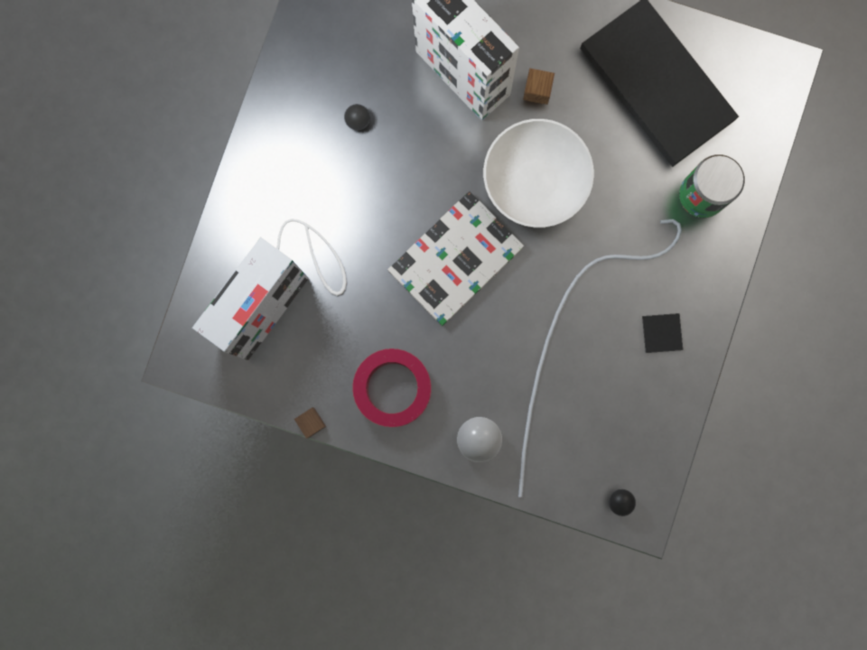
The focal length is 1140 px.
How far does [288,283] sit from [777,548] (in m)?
1.423

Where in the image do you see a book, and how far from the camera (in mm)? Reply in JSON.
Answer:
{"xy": [455, 258], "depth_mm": 1719}

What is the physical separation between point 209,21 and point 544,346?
136.3cm

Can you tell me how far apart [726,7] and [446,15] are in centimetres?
130.7

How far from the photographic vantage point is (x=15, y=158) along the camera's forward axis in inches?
103.14

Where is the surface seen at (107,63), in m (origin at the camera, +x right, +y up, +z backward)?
(-0.755, 0.605, -2.638)

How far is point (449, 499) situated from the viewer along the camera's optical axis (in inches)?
99.86

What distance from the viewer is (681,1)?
8.646 ft

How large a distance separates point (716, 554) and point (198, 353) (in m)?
1.341

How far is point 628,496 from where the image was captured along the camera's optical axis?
1.670 meters

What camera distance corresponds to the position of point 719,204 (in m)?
1.636

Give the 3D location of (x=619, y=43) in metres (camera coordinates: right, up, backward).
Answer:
(0.283, 0.430, -1.742)

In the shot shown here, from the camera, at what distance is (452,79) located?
67.42 inches

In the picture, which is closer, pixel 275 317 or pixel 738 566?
pixel 275 317

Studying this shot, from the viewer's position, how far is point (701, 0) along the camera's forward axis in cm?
263.5

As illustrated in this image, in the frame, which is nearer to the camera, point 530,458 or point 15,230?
point 530,458

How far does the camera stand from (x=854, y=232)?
101.61 inches
